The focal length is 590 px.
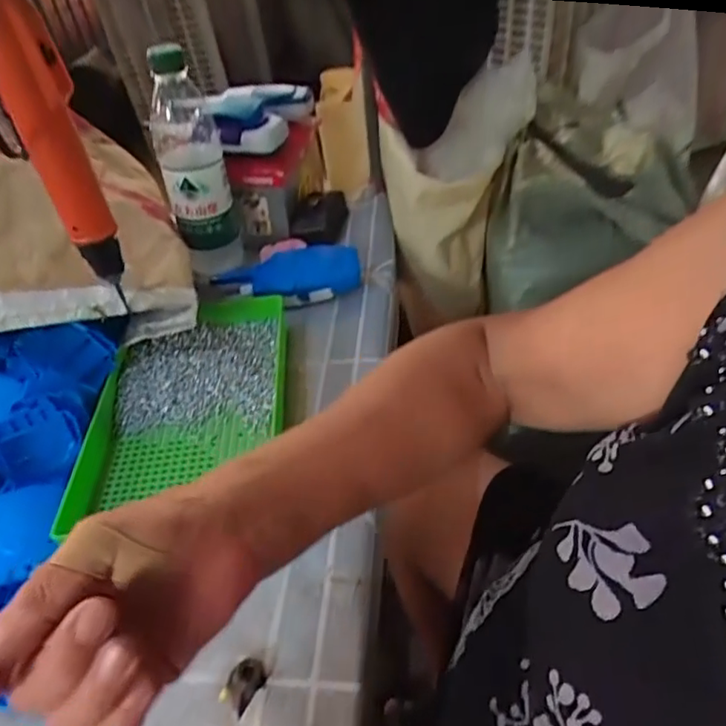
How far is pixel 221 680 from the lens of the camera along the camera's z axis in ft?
1.111

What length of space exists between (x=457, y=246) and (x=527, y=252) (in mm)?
73

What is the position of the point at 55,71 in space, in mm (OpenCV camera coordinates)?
(-171, -162, 330)

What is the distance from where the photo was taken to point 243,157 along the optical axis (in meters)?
0.557

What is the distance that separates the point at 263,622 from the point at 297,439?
0.131 metres

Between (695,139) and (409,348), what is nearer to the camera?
(409,348)

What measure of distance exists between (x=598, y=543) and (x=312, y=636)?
0.641ft

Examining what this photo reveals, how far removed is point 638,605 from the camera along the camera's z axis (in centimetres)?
21.2

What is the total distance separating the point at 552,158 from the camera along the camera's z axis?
0.668 meters

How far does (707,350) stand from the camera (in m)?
0.205

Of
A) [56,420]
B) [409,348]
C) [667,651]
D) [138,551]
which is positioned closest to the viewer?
[667,651]

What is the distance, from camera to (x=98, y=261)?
42.5 cm

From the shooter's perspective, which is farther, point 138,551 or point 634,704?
point 138,551

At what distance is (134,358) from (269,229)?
0.211 metres

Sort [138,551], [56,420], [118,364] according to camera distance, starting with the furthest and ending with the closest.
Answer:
1. [118,364]
2. [56,420]
3. [138,551]

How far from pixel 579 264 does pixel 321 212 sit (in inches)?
11.11

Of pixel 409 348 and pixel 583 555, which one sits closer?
pixel 583 555

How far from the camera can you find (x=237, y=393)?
0.484 metres

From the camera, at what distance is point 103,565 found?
23.0 cm

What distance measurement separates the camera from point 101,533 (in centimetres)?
23.2

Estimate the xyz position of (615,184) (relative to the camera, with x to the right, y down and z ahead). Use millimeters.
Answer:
(259, -183, 607)

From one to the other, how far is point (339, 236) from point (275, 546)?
1.506 ft

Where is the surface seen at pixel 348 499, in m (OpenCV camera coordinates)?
(-0.008, 0.072, 0.314)
